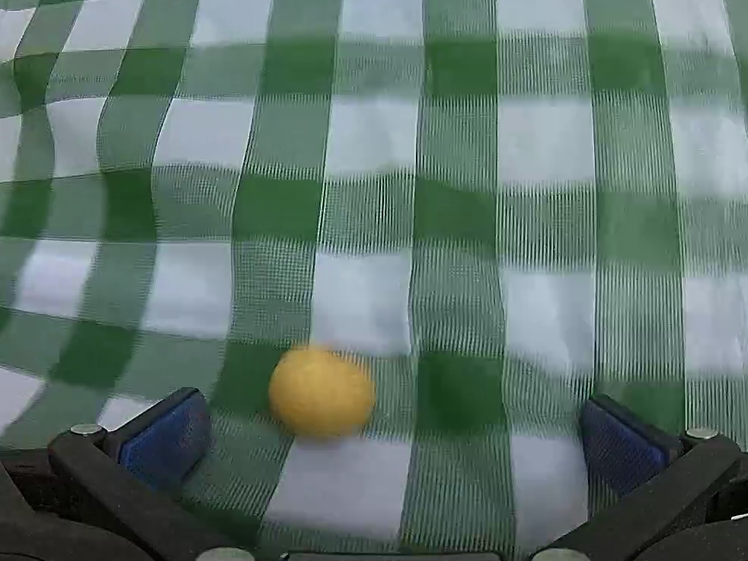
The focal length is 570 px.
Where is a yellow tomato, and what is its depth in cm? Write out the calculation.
Position in the image: (323, 392)
Opposite edges: (268, 387), (375, 399)
Size in the image = sqrt((375 - 268)^2 + (399 - 387)^2) = 108 px
Real size: about 2.8 cm
Depth = focal length * real size / size in the image = 570 * 2.8 / 108 = 14.8 cm
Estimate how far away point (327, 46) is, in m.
0.208
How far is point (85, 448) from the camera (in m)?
0.082
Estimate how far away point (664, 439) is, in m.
0.093
